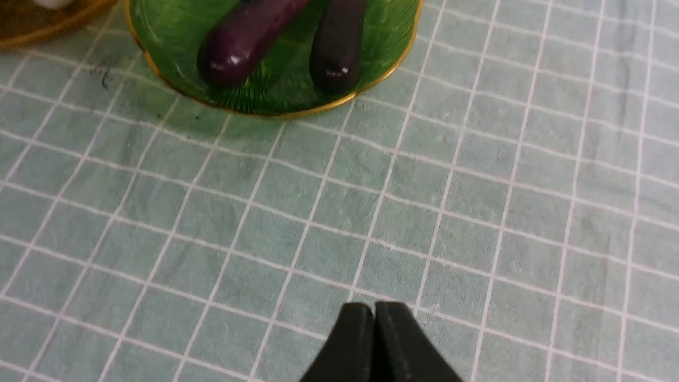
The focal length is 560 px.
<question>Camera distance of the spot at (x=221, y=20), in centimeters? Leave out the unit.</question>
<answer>47.3</answer>
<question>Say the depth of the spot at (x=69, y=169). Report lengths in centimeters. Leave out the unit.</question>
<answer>45.6</answer>
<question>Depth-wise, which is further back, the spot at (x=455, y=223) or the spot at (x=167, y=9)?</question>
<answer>spot at (x=167, y=9)</answer>
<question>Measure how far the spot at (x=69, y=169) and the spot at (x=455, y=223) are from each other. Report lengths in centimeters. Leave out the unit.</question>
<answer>30.7</answer>
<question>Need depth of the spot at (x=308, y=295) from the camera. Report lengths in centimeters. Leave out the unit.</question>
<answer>40.9</answer>
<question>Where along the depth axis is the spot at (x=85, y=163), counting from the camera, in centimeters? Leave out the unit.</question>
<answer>45.8</answer>
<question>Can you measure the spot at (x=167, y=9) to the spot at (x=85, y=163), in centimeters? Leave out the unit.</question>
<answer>15.5</answer>
